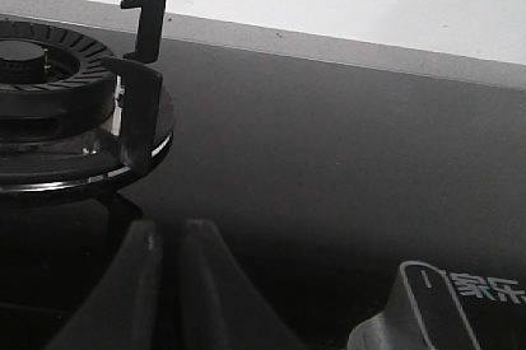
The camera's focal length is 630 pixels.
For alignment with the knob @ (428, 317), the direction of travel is right.
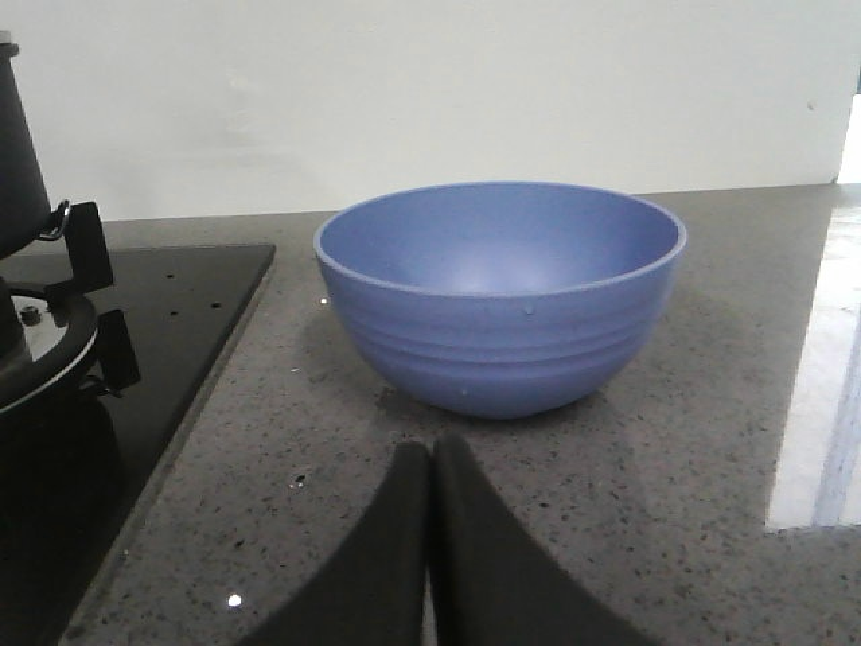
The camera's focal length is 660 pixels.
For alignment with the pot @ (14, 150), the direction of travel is left.
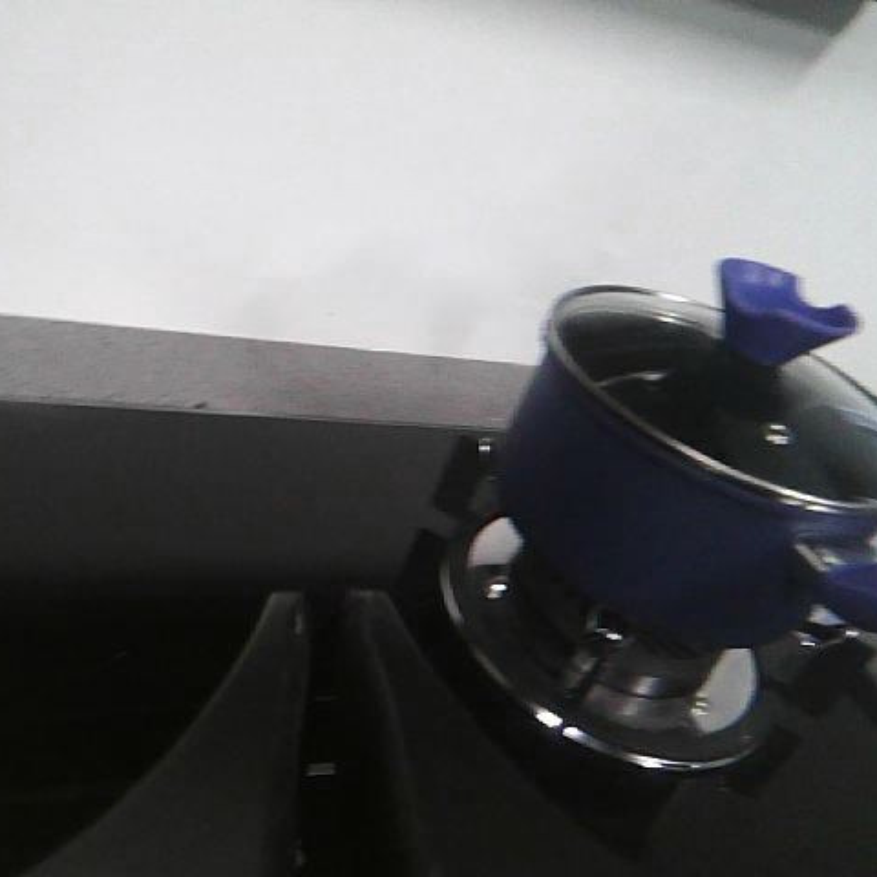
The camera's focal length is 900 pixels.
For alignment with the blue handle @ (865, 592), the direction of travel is right.
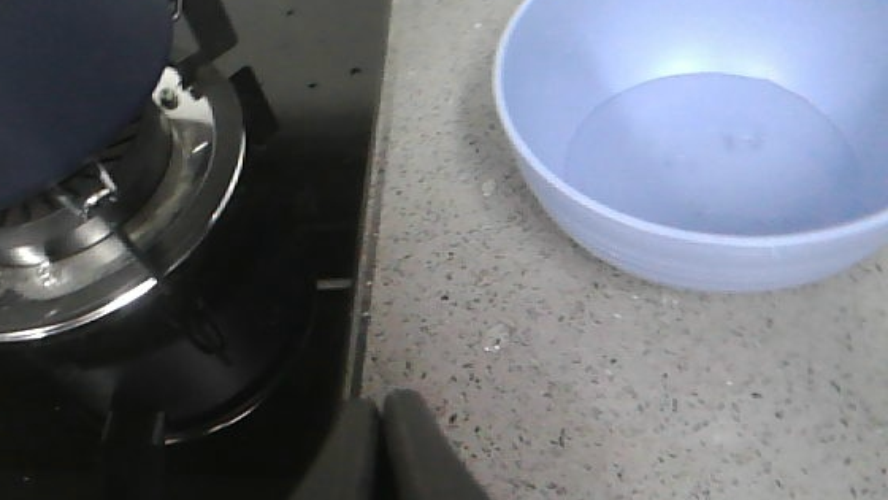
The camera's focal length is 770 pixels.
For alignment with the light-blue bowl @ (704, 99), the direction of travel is right.
